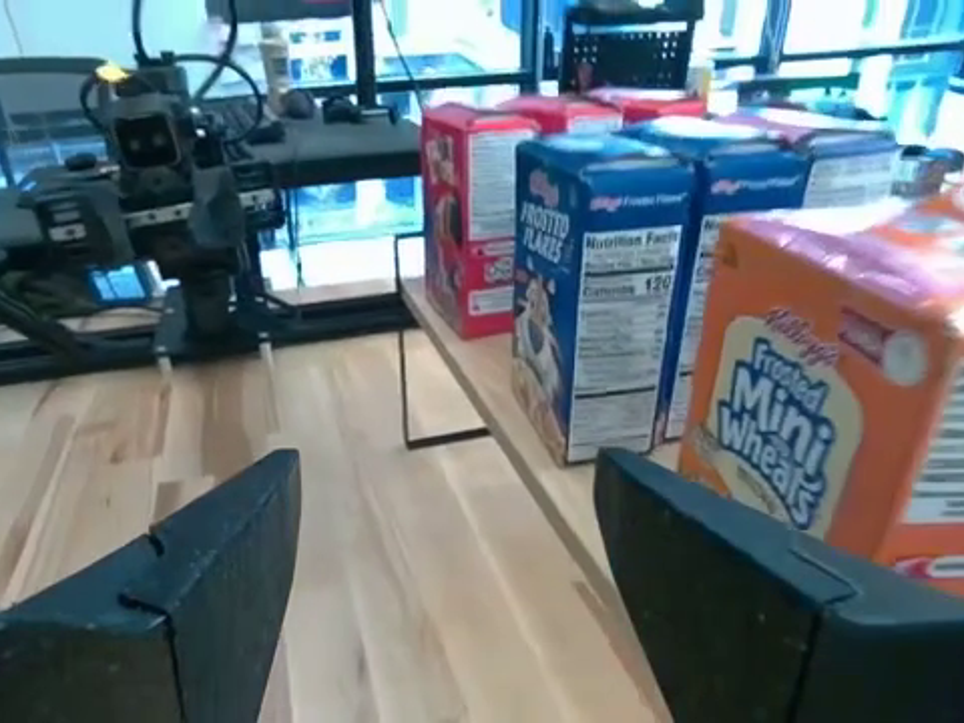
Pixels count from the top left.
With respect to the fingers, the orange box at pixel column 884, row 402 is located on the right.
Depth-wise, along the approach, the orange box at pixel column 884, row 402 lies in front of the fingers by 14 millimeters.
